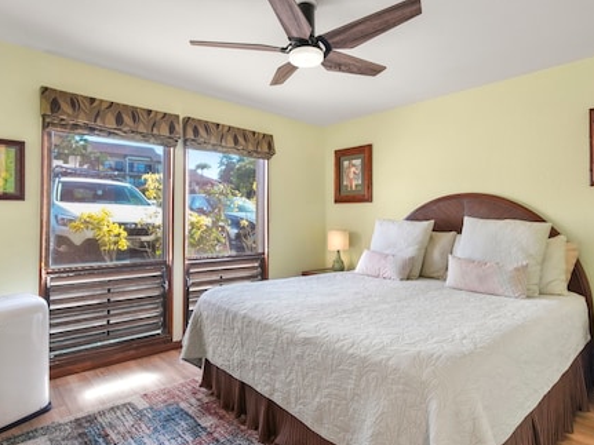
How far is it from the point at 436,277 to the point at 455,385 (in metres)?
2.05

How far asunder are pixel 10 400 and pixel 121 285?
1166 millimetres

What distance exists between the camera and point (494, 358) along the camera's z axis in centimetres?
145

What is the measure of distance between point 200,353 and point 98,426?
0.69 m

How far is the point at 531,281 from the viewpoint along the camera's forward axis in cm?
243

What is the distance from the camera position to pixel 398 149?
13.0 feet

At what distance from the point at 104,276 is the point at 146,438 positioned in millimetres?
1528

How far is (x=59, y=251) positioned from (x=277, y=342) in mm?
2158

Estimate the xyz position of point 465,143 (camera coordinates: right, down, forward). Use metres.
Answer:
(1.65, -0.77, 3.40)

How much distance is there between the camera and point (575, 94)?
107 inches

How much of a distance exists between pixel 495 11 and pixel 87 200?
3322 millimetres

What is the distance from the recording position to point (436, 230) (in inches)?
139

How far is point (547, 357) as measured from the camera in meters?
1.83

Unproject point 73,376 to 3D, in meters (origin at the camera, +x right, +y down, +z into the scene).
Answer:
(-1.77, 1.23, 2.87)

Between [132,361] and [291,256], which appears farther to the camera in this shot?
[291,256]

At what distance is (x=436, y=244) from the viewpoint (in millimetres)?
3260

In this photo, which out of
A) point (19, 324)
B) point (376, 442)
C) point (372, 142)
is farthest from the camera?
point (372, 142)

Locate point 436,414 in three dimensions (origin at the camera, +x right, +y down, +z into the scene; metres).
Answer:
(0.48, 0.65, 1.20)

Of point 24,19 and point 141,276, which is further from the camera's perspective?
point 141,276

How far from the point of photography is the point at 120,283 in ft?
10.4

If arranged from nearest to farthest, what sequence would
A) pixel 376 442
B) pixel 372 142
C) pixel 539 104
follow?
pixel 376 442 → pixel 539 104 → pixel 372 142

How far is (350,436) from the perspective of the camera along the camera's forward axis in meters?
1.47

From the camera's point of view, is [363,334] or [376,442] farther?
[363,334]
